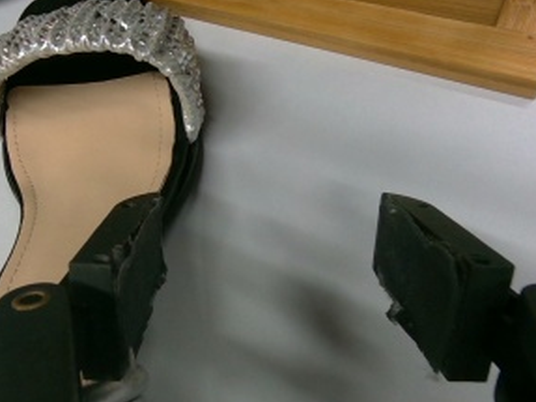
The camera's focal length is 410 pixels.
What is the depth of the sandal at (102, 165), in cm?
16.9
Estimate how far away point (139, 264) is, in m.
0.080
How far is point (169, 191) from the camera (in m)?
0.135
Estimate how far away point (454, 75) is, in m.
0.151
